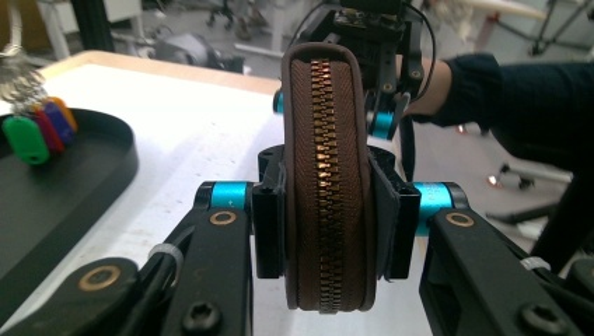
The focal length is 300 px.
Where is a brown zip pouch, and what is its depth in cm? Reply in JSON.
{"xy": [331, 280], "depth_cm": 9.1}
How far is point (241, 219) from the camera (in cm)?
7.5
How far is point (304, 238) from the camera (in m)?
0.09
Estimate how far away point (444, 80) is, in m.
0.30
